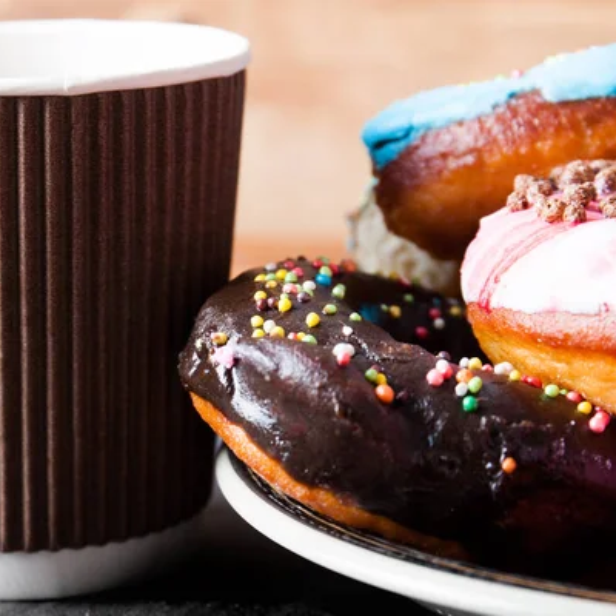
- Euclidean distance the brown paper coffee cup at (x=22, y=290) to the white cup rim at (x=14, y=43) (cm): 6.1
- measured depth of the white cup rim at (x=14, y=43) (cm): 36.3
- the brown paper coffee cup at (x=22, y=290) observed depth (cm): 32.2
